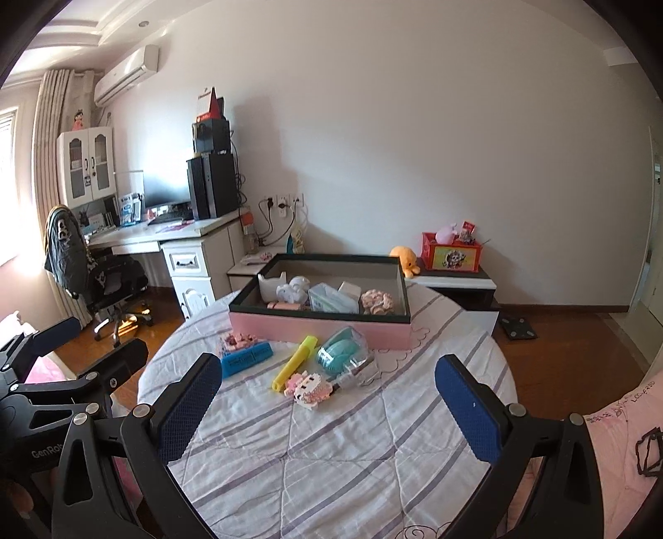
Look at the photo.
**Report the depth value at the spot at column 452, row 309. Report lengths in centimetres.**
44.1 cm.

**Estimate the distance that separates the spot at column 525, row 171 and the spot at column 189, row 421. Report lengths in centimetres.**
188.4 cm.

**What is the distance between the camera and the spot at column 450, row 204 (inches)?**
53.8 in.

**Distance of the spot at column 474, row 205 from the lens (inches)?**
52.7 in.

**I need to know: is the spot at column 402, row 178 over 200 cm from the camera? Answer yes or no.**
No.

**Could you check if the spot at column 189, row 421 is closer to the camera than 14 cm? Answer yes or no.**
Yes.

